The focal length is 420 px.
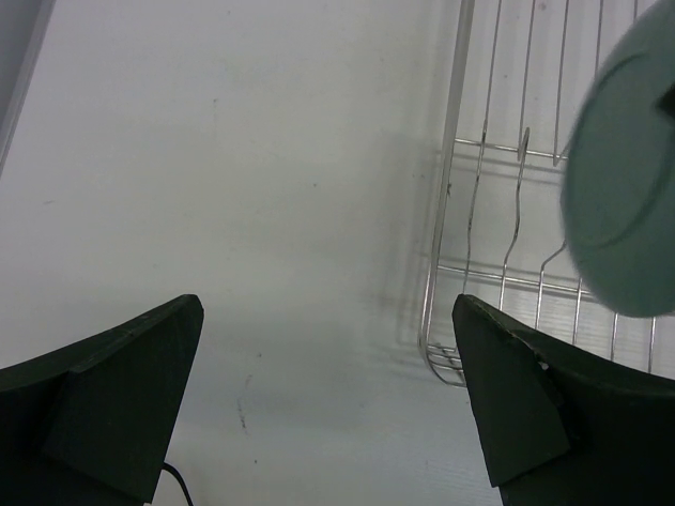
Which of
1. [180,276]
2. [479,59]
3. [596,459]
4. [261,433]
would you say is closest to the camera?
[596,459]

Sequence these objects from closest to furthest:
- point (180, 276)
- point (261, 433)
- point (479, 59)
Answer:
point (261, 433)
point (180, 276)
point (479, 59)

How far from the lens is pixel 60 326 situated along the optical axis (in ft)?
1.155

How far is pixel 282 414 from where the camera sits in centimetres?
33.5

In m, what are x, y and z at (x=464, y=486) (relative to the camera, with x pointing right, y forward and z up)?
(0.100, 0.322, -0.183)

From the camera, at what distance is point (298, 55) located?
0.391 metres

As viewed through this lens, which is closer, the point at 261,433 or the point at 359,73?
the point at 261,433

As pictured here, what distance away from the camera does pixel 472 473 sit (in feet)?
1.060

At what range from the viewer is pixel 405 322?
34.5 centimetres

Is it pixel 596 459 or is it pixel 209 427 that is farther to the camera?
pixel 209 427

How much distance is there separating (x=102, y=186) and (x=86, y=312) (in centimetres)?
11.2

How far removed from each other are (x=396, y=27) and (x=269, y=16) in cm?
12.2

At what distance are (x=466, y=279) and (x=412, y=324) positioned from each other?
6.0 cm

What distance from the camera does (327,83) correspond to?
0.385m

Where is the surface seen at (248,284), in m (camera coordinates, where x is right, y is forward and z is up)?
(-0.075, 0.355, -0.026)

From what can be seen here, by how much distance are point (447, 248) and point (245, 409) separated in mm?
214

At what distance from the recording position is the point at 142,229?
36.5 cm

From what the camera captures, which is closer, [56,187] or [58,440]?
[58,440]

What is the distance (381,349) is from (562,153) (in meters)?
0.233

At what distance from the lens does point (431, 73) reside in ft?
1.260

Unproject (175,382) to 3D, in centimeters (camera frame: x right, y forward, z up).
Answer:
(-4.9, 12.6, -3.9)

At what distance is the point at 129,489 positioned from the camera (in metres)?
0.099

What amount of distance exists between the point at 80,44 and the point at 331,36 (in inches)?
9.43
